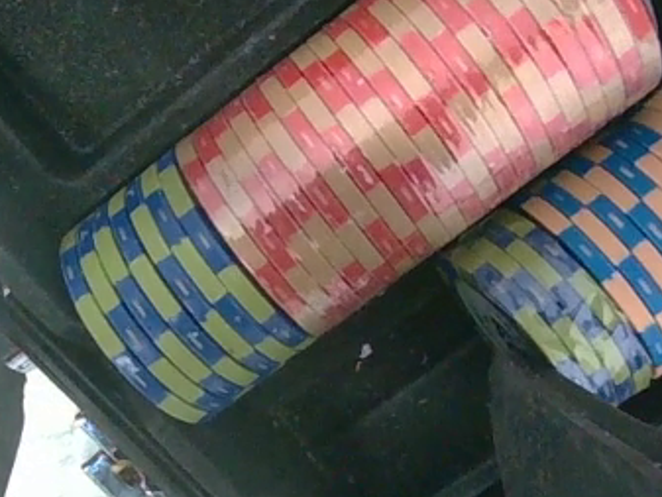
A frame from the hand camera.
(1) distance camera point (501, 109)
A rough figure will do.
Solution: roughly 5 inches
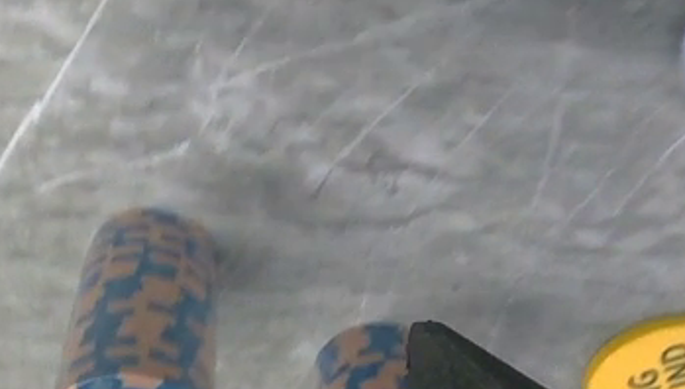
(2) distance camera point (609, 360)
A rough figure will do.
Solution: roughly 11 inches
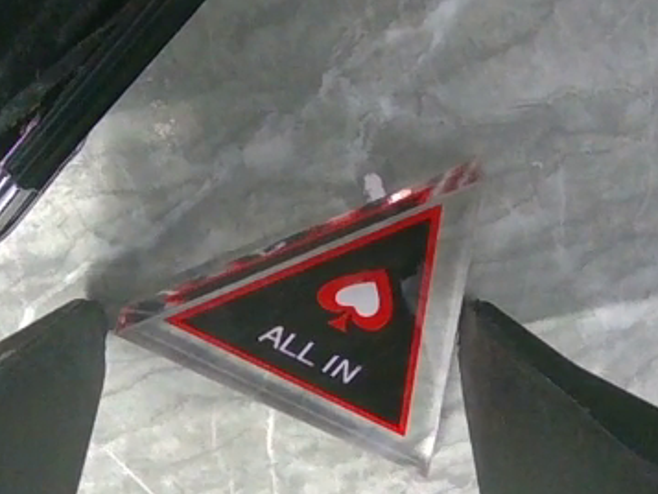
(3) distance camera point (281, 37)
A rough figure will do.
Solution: roughly 5 inches
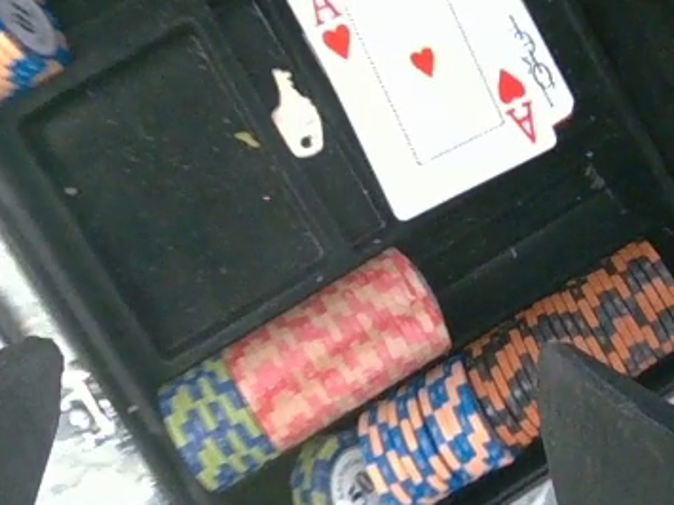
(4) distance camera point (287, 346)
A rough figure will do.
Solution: roughly 10 inches
